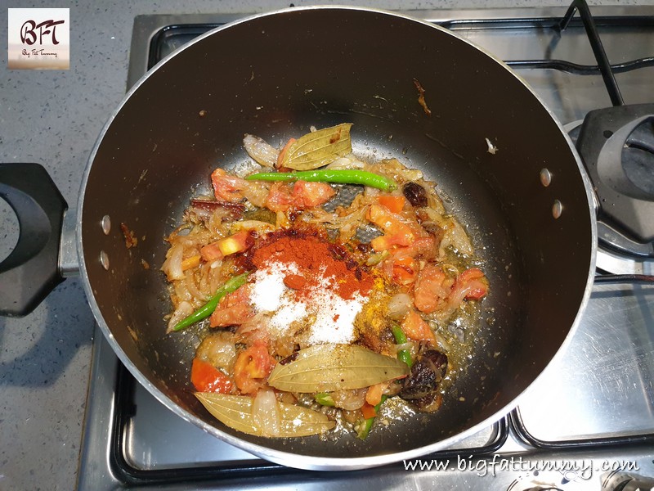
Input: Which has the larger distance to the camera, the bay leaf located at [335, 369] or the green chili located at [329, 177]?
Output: green chili
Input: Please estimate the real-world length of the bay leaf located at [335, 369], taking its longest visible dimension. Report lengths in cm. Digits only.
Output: 7.2
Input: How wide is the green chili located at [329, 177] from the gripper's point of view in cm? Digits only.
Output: 0.8
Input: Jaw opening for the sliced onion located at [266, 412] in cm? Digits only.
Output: 1.4
